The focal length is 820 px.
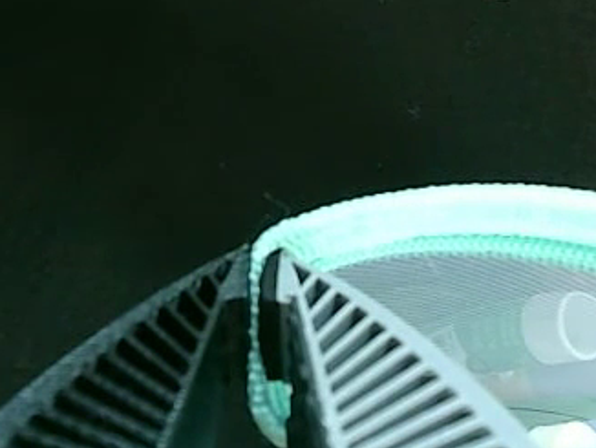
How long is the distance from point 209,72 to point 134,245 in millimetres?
64

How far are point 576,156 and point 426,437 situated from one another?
0.21m

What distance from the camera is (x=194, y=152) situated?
280 millimetres

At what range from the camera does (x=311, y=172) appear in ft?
0.92

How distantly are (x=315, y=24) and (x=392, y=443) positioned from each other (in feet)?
0.69

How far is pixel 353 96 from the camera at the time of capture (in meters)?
0.28

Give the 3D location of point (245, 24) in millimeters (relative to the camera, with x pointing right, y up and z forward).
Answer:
(-18, 69, 284)

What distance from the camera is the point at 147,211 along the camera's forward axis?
27.8cm

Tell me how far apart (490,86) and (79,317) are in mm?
159

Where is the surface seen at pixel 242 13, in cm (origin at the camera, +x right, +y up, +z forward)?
(-2.0, 7.3, 28.5)

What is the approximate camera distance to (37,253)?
27.6cm

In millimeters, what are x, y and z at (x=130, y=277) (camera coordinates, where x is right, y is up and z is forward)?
(-55, -17, 276)

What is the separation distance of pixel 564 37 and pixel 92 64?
0.17 m

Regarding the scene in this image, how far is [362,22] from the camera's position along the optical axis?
0.935 ft

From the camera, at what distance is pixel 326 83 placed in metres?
0.28

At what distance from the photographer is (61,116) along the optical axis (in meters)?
0.28

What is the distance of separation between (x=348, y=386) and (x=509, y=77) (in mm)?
205

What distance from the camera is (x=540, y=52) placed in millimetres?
285
